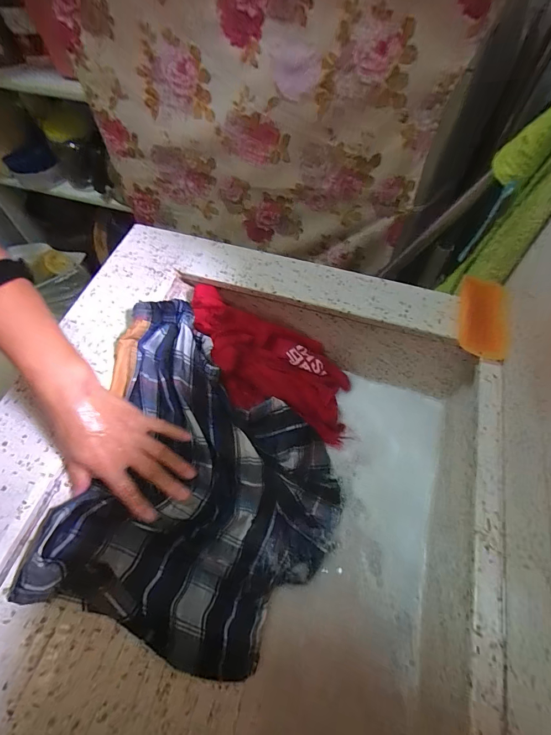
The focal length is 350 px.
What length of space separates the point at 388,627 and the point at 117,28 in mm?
855

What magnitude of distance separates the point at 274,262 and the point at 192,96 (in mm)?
257

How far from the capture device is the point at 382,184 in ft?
1.722

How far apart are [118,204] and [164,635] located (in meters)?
1.038

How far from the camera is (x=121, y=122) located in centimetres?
55.9

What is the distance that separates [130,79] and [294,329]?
0.430 m

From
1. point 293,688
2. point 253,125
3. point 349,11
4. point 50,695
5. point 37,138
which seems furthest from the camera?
point 37,138

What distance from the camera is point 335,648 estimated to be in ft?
1.441

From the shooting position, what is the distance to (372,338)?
20.52 inches

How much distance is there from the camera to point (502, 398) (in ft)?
1.359

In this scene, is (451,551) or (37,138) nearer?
(451,551)

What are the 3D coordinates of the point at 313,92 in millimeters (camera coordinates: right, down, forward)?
(49, -356, 450)

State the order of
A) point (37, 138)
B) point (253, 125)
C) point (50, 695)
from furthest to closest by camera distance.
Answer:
point (37, 138), point (253, 125), point (50, 695)

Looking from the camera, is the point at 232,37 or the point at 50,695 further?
the point at 232,37

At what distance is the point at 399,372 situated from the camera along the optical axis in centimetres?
56.8

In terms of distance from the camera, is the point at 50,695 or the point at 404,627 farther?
the point at 404,627

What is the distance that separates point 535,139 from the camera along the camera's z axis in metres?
0.393

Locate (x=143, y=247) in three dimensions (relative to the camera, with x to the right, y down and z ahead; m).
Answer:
(-0.203, -0.185, 0.535)

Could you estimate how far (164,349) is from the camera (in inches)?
18.53

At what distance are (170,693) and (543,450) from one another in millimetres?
458

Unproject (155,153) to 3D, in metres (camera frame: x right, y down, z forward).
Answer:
(-0.202, -0.362, 0.588)

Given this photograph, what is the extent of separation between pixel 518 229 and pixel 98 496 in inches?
24.00

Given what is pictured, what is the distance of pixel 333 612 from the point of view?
0.459 metres
